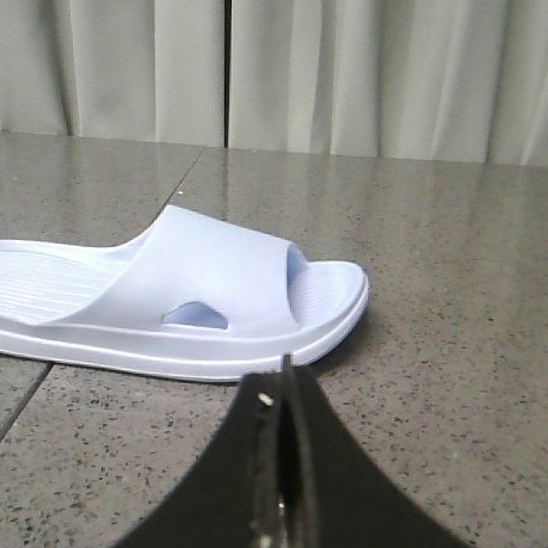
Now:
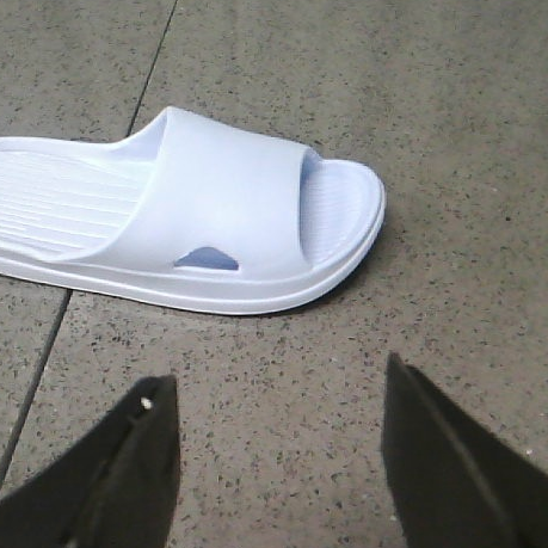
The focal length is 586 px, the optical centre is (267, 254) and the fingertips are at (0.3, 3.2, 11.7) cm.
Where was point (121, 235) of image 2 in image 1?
[110, 287]
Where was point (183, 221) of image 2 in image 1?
[172, 277]
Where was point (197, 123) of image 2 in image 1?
[190, 217]
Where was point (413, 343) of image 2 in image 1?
[412, 407]
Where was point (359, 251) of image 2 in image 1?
[348, 319]
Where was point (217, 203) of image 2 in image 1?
[208, 265]
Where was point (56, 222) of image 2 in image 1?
[45, 304]
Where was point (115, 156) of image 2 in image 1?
[111, 258]
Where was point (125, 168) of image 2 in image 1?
[120, 267]
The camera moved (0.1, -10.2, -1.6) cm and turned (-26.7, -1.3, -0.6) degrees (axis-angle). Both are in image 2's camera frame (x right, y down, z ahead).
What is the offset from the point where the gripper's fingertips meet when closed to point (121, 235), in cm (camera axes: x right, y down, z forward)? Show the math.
In image 1: (110, 287)
Lens distortion: small
With the camera's turn undone = (110, 287) rotated by (26.7, 1.3, 0.6) degrees = (112, -2)
Parallax in y = -2 − 235 = -237 px
Pixels from centre = -2 − 254 = -256 px
Depth = (focal length × move down − pixels from centre × move ahead) / parallax = (586 × (-10.2) − (-256) × (-1.6)) / (-237) = (-5977.2 − 409.6) / (-237) = -6386.8 / (-237) = 26.9 cm
Right of the camera = (x − centre x) × depth / focal length = (121 − 267) × 26.9 / 586 = -6.7 cm
Down from the camera = (y − centre y) × depth / focal length = (235 − 254) × 26.9 / 586 = -0.9 cm
From the fingertips = (right, down, depth) − fingertips = (-6.7, -0.9, 26.9) − (0.3, 3.2, 11.7) = (-7.0, -4.1, 15.2) cm
Between the fingers? no
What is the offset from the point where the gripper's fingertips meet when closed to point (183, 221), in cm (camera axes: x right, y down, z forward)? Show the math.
In image 1: (172, 277)
Lens distortion: small
With the camera's turn undone = (172, 277) rotated by (26.7, 1.3, 0.6) degrees = (179, -13)
Parallax in y = -13 − 221 = -234 px
Pixels from centre = -13 − 254 = -267 px
Depth = (focal length × move down − pixels from centre × move ahead) / parallax = (586 × (-10.2) − (-267) × (-1.6)) / (-234) = (-5977.2 − 427.2) / (-234) = -6404.4 / (-234) = 27.4 cm
Right of the camera = (x − centre x) × depth / focal length = (183 − 267) × 27.4 / 586 = -3.9 cm
Down from the camera = (y − centre y) × depth / focal length = (221 − 254) × 27.4 / 586 = -1.5 cm
From the fingertips = (right, down, depth) − fingertips = (-3.9, -1.5, 27.4) − (0.3, 3.2, 11.7) = (-4.2, -4.7, 15.7) cm
Between the fingers? no
